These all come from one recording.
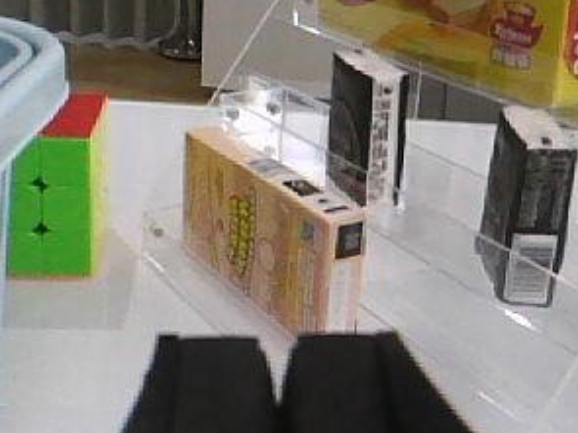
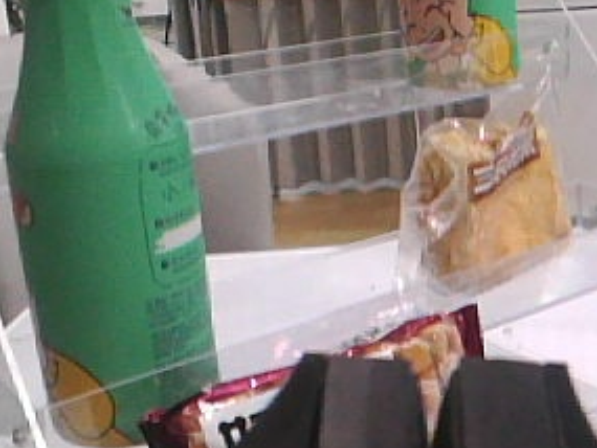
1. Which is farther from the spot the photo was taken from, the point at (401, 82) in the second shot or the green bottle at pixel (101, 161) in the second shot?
the point at (401, 82) in the second shot
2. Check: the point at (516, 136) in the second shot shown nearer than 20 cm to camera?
no
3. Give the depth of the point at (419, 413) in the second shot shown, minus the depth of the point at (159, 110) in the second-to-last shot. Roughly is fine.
-77 cm
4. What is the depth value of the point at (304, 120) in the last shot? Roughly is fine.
approx. 49 cm
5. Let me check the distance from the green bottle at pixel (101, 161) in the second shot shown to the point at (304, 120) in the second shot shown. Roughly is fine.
approx. 14 cm
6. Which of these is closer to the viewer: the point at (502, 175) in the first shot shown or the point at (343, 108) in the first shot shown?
the point at (502, 175) in the first shot shown
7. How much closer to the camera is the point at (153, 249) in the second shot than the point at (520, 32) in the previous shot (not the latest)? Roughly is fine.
9 cm
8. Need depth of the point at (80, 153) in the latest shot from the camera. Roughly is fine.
approx. 37 cm
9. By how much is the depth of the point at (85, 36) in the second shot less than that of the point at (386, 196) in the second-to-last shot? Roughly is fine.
15 cm
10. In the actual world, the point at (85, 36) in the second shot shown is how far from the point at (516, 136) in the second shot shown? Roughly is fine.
approx. 21 cm
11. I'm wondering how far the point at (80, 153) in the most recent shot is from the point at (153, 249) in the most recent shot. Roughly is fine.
approx. 4 cm
